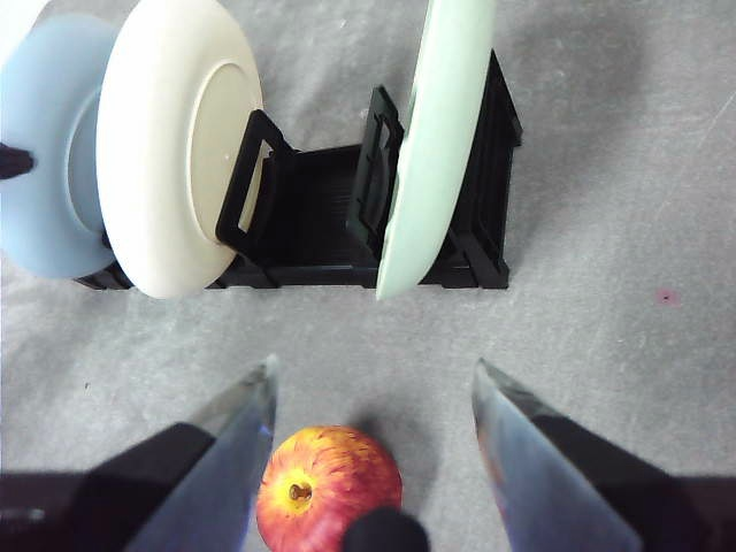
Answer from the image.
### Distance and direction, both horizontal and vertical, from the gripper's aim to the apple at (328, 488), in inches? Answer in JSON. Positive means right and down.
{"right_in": -0.9, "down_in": 4.4}

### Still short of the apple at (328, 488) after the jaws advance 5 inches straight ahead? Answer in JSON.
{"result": false}

